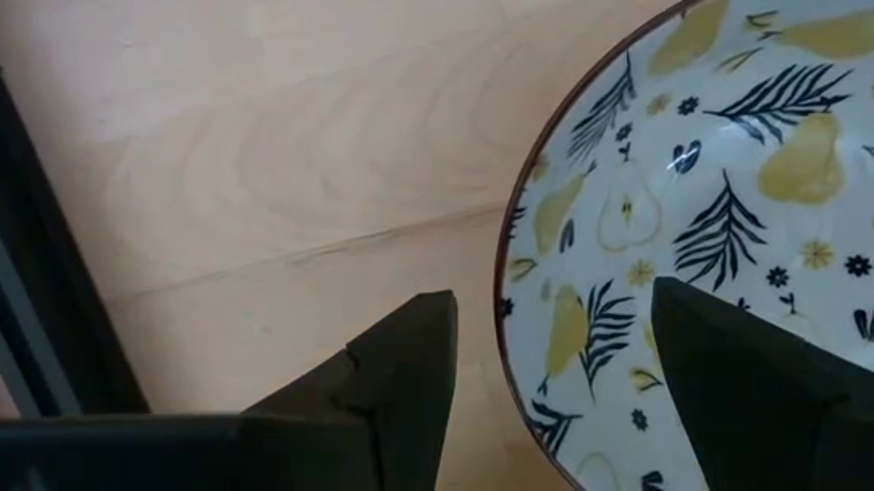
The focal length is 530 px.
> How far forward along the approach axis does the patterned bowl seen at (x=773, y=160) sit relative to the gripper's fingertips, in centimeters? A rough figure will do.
3 centimeters
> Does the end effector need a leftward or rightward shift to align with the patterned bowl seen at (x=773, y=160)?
Right
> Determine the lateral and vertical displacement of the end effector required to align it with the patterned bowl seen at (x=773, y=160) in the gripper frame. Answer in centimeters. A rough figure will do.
Right by 6 centimeters and up by 2 centimeters
